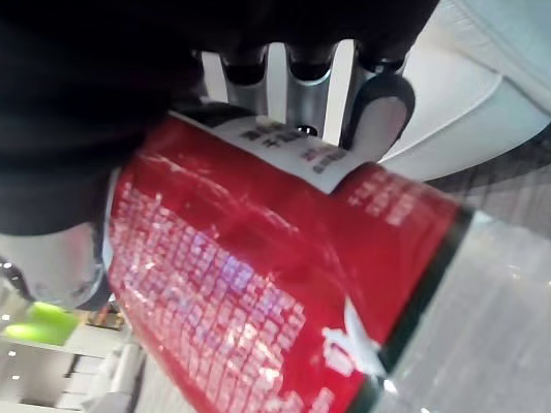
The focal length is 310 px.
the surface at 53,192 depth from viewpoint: 6.0 centimetres
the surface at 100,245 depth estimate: 7.7 centimetres
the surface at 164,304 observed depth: 6.9 centimetres
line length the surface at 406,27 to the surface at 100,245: 8.9 centimetres
